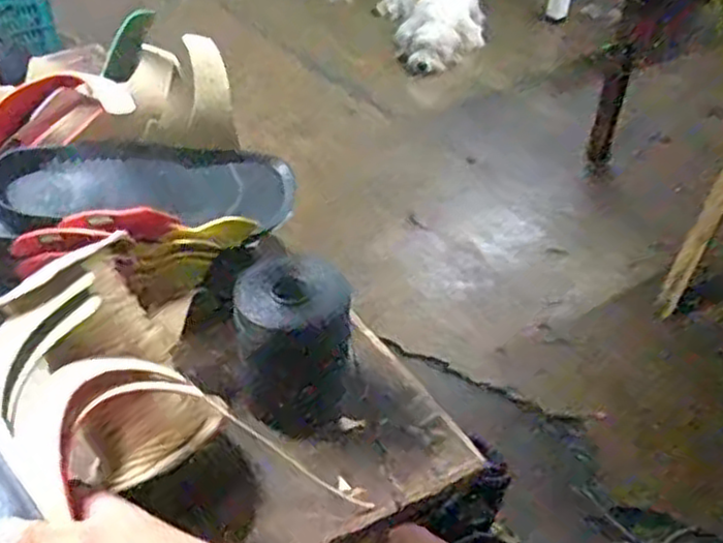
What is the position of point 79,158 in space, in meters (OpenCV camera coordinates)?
(-0.231, -0.092, 0.594)

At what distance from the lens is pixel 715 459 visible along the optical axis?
4.782 feet

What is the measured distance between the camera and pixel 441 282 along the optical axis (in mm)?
1682

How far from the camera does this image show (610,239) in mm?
1865

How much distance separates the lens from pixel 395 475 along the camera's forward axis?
53.3cm

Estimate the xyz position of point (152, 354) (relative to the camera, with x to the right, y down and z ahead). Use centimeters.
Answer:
(-13.3, 5.2, 46.9)

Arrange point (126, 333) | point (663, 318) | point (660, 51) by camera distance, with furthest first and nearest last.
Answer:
point (660, 51) > point (663, 318) > point (126, 333)

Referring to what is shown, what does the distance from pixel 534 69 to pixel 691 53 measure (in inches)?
28.57

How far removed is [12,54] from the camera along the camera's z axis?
6.967 feet

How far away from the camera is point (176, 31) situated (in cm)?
270.1

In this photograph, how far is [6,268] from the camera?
57.3 centimetres

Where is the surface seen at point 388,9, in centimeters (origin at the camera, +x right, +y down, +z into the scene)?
(7.2, -85.8, 257.0)

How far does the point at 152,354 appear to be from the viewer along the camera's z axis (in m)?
0.469

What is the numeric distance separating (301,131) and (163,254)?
1.679 meters

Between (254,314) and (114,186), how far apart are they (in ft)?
0.620

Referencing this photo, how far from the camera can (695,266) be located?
148.2 cm

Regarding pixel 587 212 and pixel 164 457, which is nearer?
pixel 164 457

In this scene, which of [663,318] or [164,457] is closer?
[164,457]

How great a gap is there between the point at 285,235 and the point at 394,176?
316mm

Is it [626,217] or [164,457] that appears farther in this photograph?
[626,217]

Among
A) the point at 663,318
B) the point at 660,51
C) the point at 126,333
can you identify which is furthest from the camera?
the point at 660,51

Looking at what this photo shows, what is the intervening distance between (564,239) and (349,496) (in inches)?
54.79

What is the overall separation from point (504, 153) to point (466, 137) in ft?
0.353
